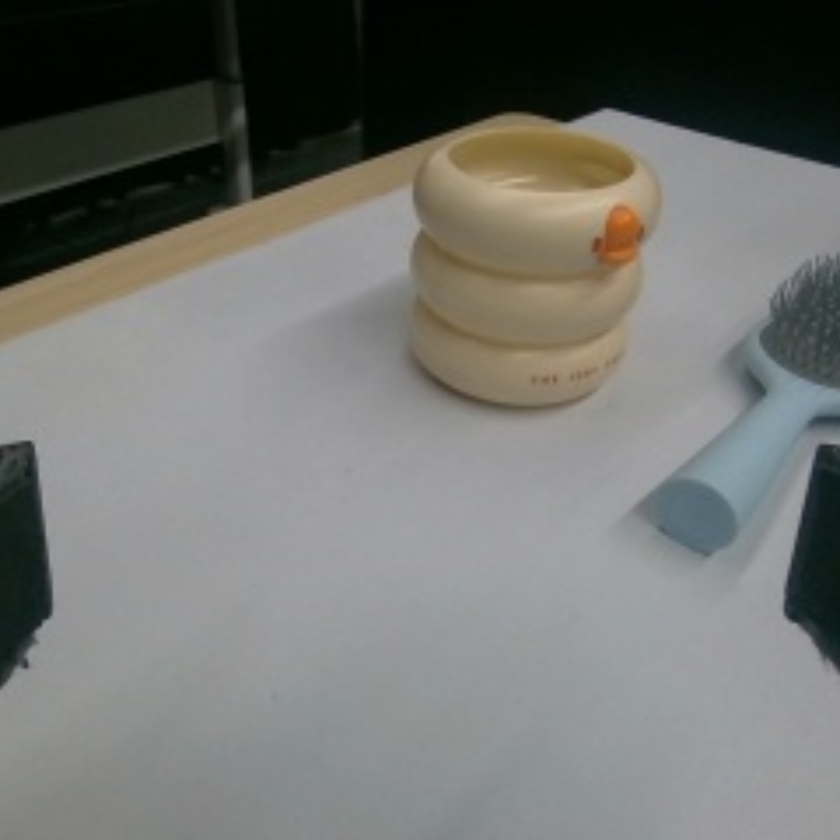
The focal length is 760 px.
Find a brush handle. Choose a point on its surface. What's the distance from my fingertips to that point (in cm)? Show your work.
Where the fingertips would meet: pixel (414, 469), depth ≈ 11.4 cm
Brush handle: pixel (712, 491), depth ≈ 26.4 cm
Ahead = object depth - fingertip depth = 26.4 - 11.4 = 15.0 cm
Right of the fingertips ≈ 11.7 cm
Down from the fingertips ≈ 1.8 cm
Total distance = √(ahead² + right² + down²) = √(15.0² + 11.7² + 1.8²) = 19.1 cm
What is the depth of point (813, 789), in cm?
21.2
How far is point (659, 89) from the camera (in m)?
0.89
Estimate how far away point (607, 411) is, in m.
0.35
